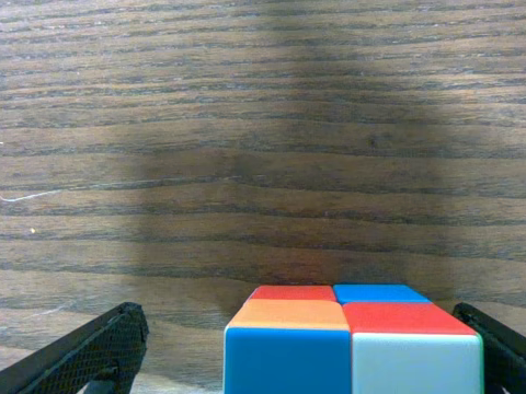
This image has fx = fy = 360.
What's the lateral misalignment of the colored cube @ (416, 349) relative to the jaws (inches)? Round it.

1 inch to the right.

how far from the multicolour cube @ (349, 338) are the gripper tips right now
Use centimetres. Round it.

Roughly 3 centimetres.

